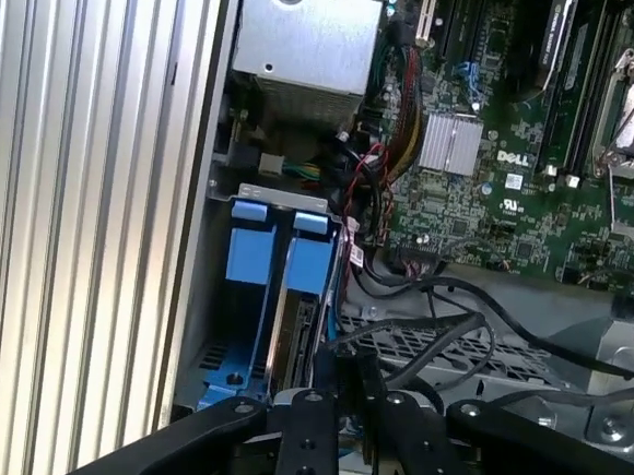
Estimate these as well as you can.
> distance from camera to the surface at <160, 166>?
364 mm
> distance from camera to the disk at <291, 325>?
226 mm
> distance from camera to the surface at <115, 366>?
376 mm
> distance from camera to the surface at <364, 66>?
201 mm
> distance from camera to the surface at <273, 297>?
254 mm
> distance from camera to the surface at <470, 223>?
359 mm
